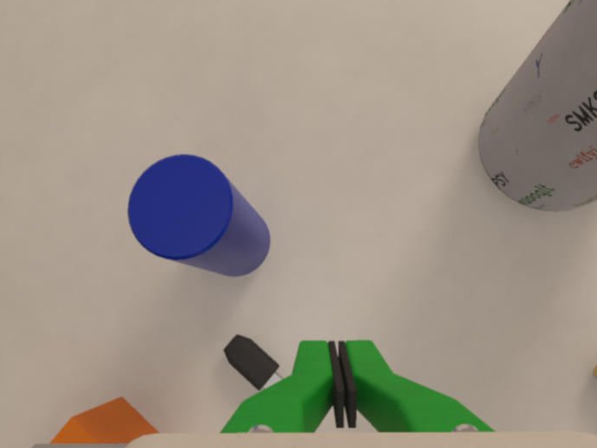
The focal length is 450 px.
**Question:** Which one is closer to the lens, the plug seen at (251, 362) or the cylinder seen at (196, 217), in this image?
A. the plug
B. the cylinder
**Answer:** B

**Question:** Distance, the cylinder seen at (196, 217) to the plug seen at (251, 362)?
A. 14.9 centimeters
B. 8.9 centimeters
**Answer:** B

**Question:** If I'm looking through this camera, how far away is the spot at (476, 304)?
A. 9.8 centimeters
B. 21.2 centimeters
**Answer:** B

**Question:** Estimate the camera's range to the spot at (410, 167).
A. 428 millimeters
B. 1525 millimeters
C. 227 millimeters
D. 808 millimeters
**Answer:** C

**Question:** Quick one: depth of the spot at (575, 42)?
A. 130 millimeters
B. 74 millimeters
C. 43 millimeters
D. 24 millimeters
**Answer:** A

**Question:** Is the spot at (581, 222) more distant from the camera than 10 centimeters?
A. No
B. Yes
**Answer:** B

